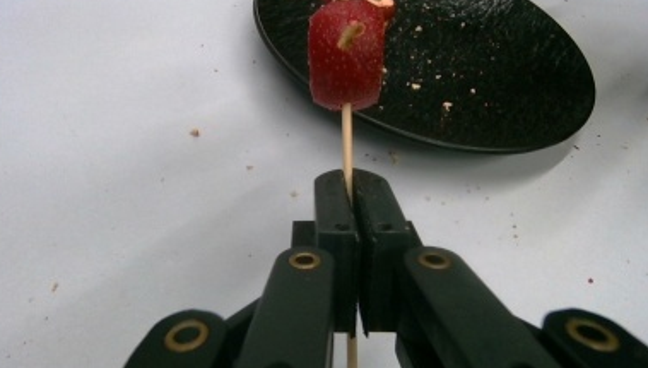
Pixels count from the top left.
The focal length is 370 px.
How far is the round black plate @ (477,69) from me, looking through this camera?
The camera is 9.1 in from the round black plate @ (477,69).
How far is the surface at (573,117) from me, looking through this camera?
The camera is 7.8 in from the surface at (573,117).
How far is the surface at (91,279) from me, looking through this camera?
The camera is 5.0 in from the surface at (91,279).
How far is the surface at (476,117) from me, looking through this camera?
The camera is 7.8 in from the surface at (476,117).
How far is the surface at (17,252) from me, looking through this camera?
The camera is 5.0 in from the surface at (17,252).
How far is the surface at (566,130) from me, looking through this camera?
The camera is 7.5 in from the surface at (566,130).
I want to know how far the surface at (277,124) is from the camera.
That's 7.3 in.
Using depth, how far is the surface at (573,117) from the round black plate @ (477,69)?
Best guess: 2.4 in.
